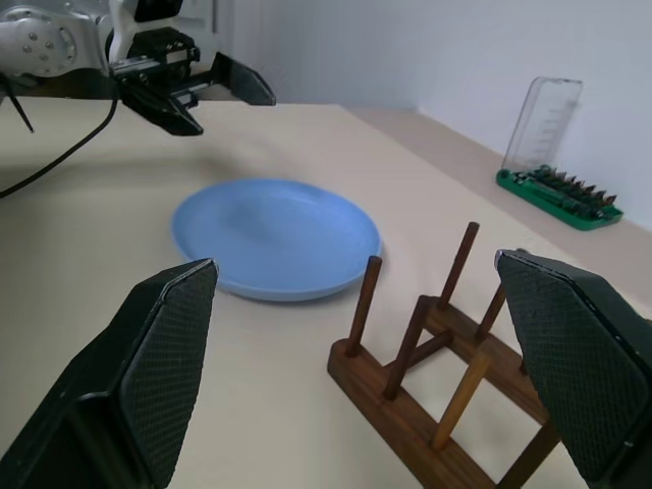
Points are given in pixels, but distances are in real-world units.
| the spot at pixel (257, 163) → the spot at pixel (526, 147) length | 41.3 centimetres |
| estimated 3D distance, the spot at pixel (473, 459) to the spot at pixel (78, 17) | 42.8 centimetres |
| larger camera distance the spot at pixel (473, 459) or the spot at pixel (526, 147) | The spot at pixel (526, 147) |
| distance camera to the spot at pixel (78, 17) | 32.5 centimetres |
